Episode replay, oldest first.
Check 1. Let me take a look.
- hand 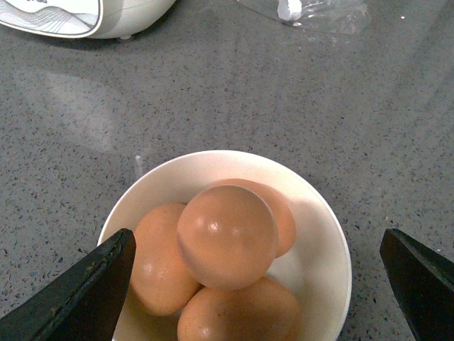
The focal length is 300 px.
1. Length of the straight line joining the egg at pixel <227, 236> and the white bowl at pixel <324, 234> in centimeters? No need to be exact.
7 centimetres
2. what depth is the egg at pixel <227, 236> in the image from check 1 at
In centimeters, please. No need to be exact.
11 centimetres
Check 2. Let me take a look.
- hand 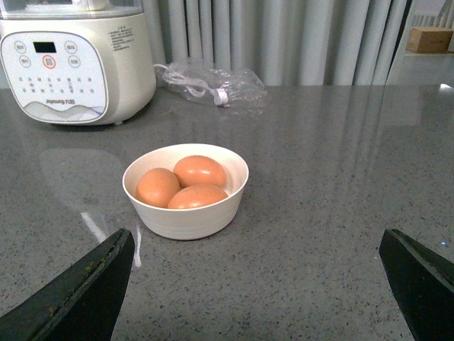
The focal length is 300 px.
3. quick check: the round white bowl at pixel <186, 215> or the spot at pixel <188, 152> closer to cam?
The round white bowl at pixel <186, 215>
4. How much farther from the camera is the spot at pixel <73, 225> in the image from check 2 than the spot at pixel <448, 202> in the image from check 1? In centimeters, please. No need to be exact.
7 centimetres
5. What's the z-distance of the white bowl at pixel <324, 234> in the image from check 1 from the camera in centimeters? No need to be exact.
16 centimetres
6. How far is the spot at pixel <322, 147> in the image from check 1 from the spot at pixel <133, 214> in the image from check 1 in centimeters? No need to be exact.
16 centimetres
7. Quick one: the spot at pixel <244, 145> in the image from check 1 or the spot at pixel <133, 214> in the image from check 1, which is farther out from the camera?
The spot at pixel <244, 145> in the image from check 1
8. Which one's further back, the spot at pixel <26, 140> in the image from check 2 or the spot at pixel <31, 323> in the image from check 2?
The spot at pixel <26, 140> in the image from check 2
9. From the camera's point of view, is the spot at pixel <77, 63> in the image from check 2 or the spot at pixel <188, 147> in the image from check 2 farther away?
The spot at pixel <77, 63> in the image from check 2
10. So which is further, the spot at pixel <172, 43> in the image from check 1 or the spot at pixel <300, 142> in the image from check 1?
The spot at pixel <172, 43> in the image from check 1
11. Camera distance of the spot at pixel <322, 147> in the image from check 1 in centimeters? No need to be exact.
25 centimetres
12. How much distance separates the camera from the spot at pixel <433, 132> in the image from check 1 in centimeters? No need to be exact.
27 centimetres
